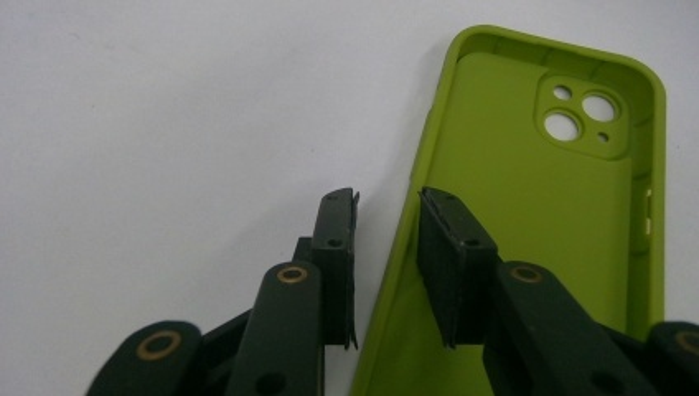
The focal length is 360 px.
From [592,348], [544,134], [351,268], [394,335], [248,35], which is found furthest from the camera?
[248,35]

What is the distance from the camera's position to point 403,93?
0.457ft

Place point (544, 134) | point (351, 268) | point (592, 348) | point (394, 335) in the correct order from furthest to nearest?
point (544, 134)
point (394, 335)
point (351, 268)
point (592, 348)

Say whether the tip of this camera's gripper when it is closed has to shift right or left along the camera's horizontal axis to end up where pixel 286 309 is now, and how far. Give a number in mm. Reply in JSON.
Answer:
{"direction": "left", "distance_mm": 20}

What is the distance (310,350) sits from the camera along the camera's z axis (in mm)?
51

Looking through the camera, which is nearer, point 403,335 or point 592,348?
point 592,348

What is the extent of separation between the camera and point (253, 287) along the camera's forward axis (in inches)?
4.43

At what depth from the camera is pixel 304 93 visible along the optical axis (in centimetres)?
14.0

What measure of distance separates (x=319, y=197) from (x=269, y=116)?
39 millimetres

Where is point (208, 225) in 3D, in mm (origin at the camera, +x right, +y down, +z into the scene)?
(-48, 9, 120)

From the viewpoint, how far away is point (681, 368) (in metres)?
0.052

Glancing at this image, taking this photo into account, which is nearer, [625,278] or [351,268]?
[351,268]

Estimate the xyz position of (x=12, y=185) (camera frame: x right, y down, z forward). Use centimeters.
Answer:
(-12.0, -0.4, 12.6)

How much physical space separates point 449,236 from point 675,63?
14.3 cm

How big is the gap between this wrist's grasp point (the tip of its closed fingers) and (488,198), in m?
0.038

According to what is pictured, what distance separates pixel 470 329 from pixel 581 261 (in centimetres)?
6.3

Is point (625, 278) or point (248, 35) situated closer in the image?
point (625, 278)

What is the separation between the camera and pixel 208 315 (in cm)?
10.9

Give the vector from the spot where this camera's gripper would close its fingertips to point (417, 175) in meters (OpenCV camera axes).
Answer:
(0.013, -0.015, 0.006)

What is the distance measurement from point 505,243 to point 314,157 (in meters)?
0.071

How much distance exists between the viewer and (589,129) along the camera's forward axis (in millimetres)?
131

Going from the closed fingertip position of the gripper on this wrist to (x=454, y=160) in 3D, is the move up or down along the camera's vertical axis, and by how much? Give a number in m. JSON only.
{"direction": "up", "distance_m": 0.020}

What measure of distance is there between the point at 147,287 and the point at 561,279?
13.0 centimetres

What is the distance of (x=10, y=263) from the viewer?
11.6 centimetres

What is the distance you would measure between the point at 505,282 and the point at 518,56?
110 mm

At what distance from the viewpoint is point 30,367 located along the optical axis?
104 millimetres

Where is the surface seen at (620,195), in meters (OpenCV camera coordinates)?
(0.092, -0.001, 0.121)
